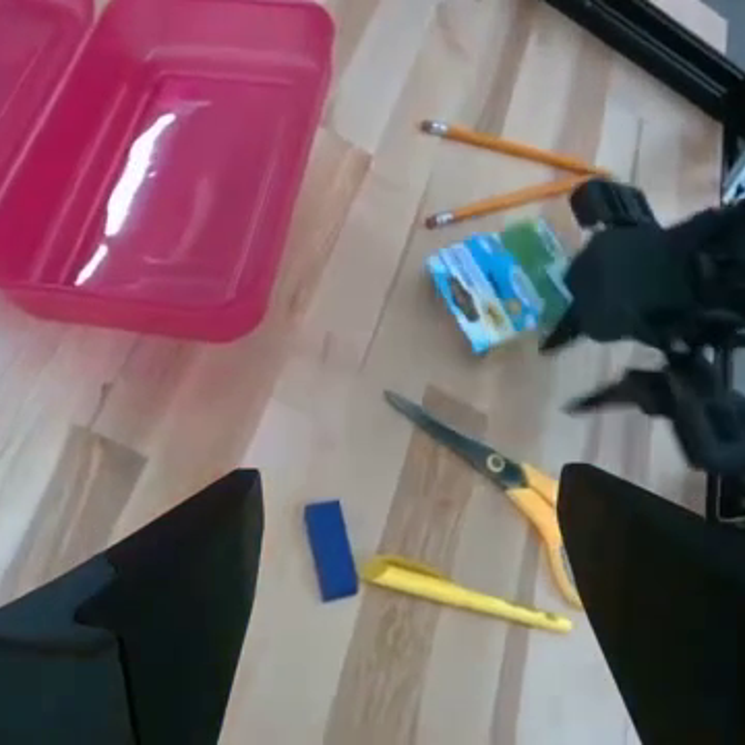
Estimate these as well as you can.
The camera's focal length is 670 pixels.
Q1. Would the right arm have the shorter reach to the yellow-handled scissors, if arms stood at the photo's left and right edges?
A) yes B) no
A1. A) yes

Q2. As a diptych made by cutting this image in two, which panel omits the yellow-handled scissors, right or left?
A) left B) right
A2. A) left

